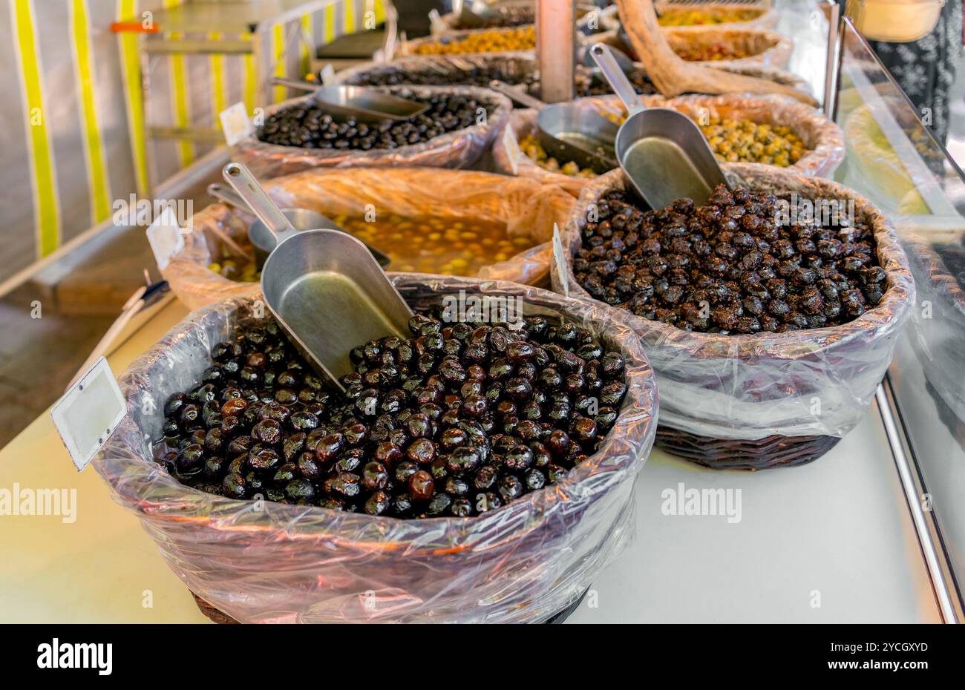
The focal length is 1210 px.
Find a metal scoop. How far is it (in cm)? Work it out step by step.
Location: (322, 286)
Opposite edges: (228, 163), (365, 340)
Span in the image = sqrt((365 - 228)^2 + (340 - 163)^2) = 224 px
Physical span: about 20.5 cm
Depth = focal length * physical span / span in the image = 1210 * 20.5 / 224 = 110.7 cm
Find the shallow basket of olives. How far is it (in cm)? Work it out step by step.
Location: (392, 459)
Opposite edges: (106, 478), (650, 440)
Span in the image = sqrt((650 - 106)^2 + (478 - 440)^2) = 545 px
Physical span: about 39.3 cm
Depth = focal length * physical span / span in the image = 1210 * 39.3 / 545 = 87.3 cm
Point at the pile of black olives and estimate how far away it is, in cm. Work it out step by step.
Location: (398, 419)
Opposite edges: (154, 446), (621, 400)
Span in the image = sqrt((621 - 154)^2 + (446 - 400)^2) = 469 px
Physical span: about 35.9 cm
Depth = focal length * physical span / span in the image = 1210 * 35.9 / 469 = 92.6 cm
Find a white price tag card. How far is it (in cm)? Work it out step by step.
Location: (89, 413)
Opposite edges: (73, 463), (106, 360)
Span in the image = sqrt((106 - 73)^2 + (463 - 360)^2) = 108 px
Physical span: about 7.6 cm
Depth = focal length * physical span / span in the image = 1210 * 7.6 / 108 = 85.1 cm
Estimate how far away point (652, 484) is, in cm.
105.4
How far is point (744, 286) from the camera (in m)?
1.07
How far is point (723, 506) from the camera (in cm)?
103.2
